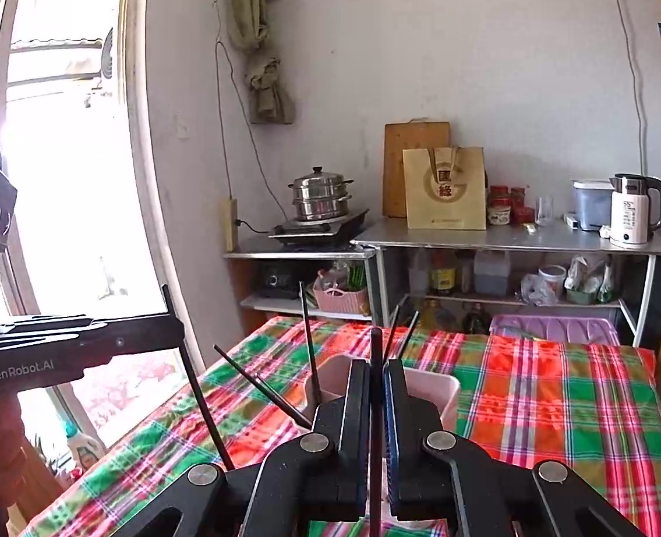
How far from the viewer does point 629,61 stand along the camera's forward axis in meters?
0.922

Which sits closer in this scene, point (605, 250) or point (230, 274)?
point (605, 250)

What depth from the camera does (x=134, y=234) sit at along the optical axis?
139.7 cm

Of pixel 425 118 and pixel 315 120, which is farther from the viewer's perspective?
pixel 315 120

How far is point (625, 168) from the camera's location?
3.601ft

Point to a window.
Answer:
(55, 152)

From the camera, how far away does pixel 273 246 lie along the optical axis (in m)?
1.561

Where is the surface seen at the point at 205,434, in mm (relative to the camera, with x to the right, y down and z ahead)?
(-192, 241, 470)

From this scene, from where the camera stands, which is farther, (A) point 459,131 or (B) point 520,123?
(A) point 459,131

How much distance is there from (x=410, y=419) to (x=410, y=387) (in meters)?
0.278

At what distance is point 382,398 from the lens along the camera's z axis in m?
0.107

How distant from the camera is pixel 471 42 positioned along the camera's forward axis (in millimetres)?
1261

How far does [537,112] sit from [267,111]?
1.294 meters

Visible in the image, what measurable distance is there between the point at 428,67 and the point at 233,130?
94.5cm

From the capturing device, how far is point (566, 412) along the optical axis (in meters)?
0.382

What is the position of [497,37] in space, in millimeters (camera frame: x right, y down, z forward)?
(686, -1020, 1197)

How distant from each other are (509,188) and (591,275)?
52.0 centimetres

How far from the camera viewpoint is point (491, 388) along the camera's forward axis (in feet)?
1.552
